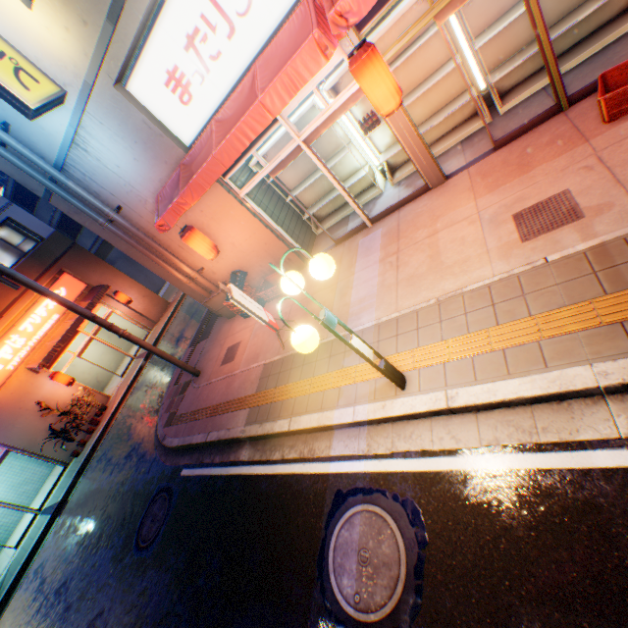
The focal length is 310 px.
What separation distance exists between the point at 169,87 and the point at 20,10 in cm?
240

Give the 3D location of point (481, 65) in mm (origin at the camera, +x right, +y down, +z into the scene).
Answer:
(3284, -4883, 6164)

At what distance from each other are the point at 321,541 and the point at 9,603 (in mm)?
13482

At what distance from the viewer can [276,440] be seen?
5699mm

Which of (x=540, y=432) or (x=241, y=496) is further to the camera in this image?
(x=241, y=496)

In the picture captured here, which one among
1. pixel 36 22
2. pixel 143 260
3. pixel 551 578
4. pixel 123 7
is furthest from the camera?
pixel 143 260

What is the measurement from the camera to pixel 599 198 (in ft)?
12.5

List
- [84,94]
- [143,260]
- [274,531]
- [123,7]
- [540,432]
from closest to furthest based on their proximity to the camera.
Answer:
[540,432] → [274,531] → [123,7] → [84,94] → [143,260]

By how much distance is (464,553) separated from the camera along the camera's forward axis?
295 centimetres

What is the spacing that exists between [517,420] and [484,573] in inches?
55.9

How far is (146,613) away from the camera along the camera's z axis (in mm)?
5488

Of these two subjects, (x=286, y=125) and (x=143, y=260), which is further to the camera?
(x=143, y=260)

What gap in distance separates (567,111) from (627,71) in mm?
787

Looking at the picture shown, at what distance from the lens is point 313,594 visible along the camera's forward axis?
12.1 feet

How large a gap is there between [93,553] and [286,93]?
11.4m

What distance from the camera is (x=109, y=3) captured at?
4961mm

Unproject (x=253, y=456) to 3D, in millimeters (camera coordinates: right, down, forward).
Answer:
(-1131, 2677, 5887)

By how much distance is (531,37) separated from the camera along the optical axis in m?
5.75

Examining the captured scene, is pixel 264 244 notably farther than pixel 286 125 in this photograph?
Yes

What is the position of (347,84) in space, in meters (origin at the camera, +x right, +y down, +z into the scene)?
(0.73, -4.96, 6.80)

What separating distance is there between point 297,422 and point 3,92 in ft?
25.0

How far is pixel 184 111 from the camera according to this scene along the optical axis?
624 centimetres

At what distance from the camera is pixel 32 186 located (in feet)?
26.7
